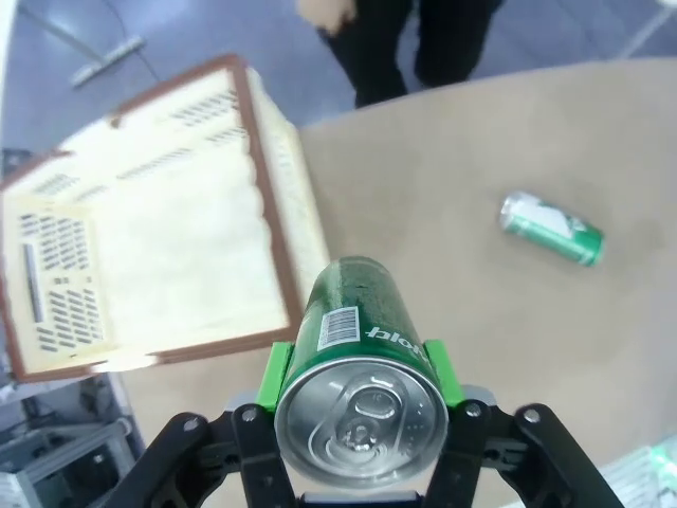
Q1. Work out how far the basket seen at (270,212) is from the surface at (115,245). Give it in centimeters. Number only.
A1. 38.2

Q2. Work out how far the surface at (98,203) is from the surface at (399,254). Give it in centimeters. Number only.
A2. 46.9

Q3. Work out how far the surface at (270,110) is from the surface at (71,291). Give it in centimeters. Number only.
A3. 38.4

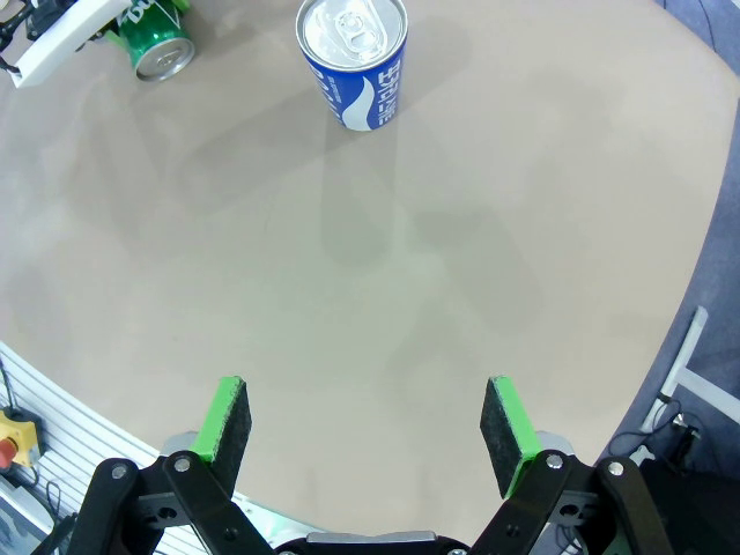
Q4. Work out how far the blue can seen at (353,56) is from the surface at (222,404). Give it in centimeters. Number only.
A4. 15.9

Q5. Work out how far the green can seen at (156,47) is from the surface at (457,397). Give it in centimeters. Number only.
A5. 37.5

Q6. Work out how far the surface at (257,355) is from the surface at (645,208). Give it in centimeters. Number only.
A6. 36.2

